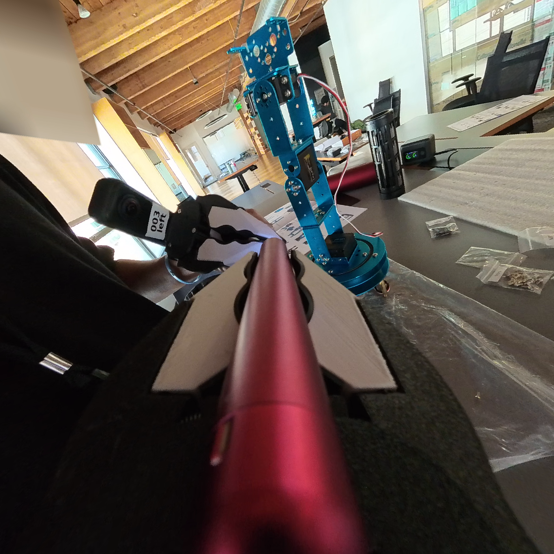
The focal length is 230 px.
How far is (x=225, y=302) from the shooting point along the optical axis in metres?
0.093

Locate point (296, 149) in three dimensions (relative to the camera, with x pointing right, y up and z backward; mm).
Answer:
(21, 135, -248)

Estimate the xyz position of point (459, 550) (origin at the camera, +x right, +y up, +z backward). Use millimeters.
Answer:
(29, -43, -36)

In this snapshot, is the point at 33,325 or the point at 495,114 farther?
the point at 495,114

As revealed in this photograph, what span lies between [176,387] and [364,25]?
7344mm

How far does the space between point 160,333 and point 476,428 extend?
0.844ft

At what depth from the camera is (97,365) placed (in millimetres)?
245

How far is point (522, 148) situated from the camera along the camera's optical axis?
1.566ft

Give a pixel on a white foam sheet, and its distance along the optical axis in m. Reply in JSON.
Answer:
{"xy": [494, 185], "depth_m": 0.425}

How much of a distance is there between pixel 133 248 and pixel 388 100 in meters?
4.064

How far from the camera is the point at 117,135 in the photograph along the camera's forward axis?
158.15 inches

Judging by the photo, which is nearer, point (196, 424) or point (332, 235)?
point (196, 424)

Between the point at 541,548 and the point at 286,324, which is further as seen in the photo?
the point at 541,548

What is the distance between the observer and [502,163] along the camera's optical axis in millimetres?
469

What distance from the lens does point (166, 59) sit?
4753 mm

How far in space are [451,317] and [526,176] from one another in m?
0.346

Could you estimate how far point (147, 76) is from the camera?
478.7 centimetres

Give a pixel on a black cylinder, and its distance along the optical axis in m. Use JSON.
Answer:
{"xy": [383, 159], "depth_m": 0.523}

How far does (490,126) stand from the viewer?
1.424 m

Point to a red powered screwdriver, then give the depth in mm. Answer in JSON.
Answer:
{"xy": [269, 359], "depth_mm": 56}
